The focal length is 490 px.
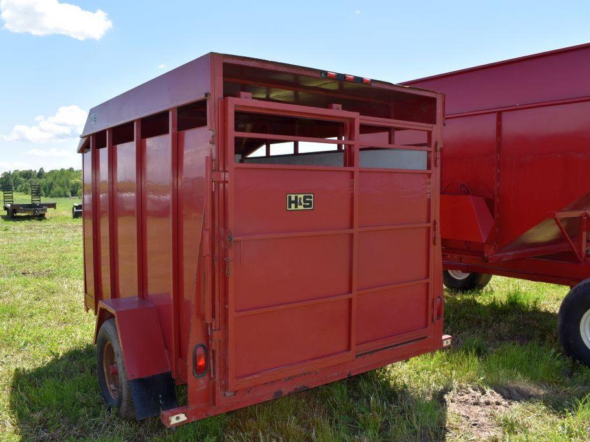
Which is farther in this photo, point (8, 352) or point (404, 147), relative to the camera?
point (8, 352)

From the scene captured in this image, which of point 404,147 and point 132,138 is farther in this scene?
point 132,138

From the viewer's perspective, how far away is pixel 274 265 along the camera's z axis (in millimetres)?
3254

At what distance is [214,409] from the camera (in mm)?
3162

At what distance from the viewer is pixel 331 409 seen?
397cm

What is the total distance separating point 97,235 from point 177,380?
207 centimetres

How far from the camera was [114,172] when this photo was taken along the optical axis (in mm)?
4503

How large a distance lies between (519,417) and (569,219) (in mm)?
2692

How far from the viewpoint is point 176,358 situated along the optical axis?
3.58 metres

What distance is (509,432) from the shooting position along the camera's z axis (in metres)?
3.65

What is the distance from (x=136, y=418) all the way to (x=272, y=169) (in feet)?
6.79

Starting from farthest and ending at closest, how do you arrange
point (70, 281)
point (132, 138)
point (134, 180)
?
point (70, 281)
point (132, 138)
point (134, 180)

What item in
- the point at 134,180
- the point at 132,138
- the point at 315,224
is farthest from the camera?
the point at 132,138

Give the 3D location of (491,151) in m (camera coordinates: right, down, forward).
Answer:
(2.24, -0.79, 5.65)

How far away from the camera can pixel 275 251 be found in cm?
325

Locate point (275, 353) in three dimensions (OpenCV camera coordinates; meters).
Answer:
(-0.13, 0.89, 3.31)

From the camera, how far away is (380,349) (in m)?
3.89

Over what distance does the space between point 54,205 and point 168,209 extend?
76.7 feet

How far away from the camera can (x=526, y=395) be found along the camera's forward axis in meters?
4.21

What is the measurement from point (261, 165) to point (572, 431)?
9.72ft

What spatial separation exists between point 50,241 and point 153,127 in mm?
10862

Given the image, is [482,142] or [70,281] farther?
[70,281]

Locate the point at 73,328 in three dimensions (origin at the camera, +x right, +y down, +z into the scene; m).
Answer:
(-2.66, 1.29, 5.92)
